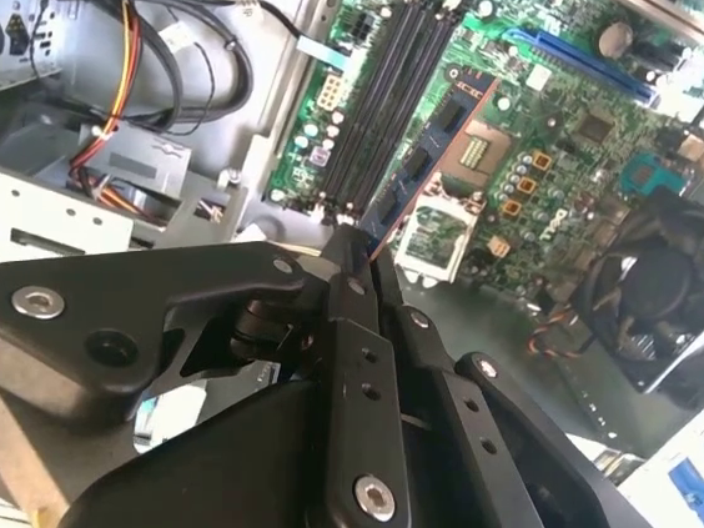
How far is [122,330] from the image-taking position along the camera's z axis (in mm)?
72

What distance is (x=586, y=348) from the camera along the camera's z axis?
34.1 cm

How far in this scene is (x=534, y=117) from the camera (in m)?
0.33

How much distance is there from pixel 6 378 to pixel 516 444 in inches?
3.45

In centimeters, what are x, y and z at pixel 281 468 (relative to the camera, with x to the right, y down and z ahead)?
(-1.0, 2.9, 6.8)

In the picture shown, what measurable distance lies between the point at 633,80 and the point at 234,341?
12.53 inches

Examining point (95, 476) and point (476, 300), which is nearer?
point (95, 476)

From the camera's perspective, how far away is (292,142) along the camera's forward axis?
1.070ft

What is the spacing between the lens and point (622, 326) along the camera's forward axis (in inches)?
11.48

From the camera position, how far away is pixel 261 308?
4.01 inches

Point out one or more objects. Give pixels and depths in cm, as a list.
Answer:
- fan (673, 285): 27.0 cm
- ram (432, 146): 13.7 cm

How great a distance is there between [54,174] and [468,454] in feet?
0.91

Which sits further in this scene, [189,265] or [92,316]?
[189,265]

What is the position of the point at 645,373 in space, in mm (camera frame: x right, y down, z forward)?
(157, 59, 264)

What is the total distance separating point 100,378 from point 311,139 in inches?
10.98

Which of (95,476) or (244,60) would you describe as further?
(244,60)

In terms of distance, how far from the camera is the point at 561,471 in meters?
0.09

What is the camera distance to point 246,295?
0.10 m
